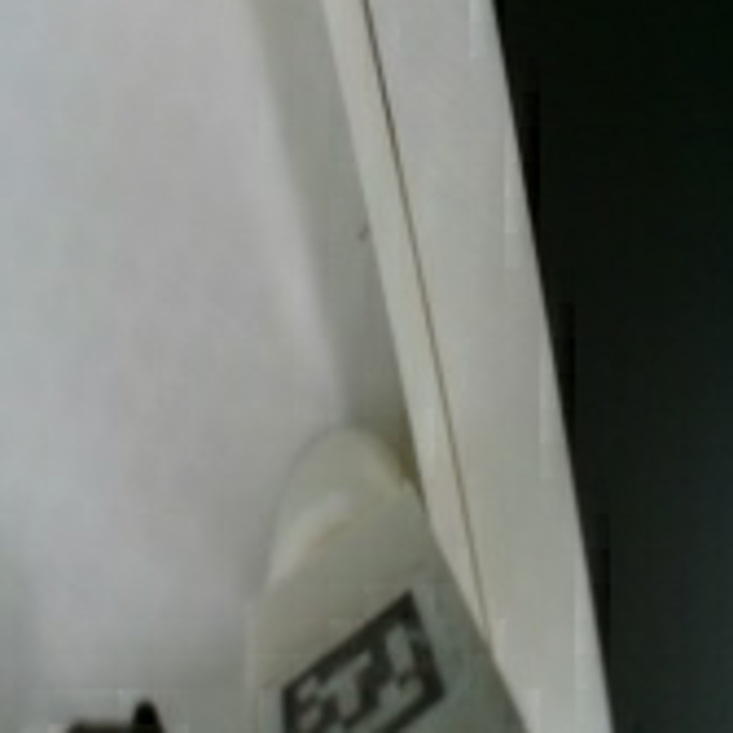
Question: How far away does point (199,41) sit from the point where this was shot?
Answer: 14.4 cm

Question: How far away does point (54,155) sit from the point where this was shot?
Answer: 14.6 cm

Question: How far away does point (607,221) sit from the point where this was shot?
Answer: 15.2 cm

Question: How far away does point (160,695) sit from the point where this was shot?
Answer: 16.3 cm

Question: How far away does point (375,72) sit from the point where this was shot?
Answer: 12.0 cm

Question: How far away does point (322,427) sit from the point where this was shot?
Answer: 15.5 cm

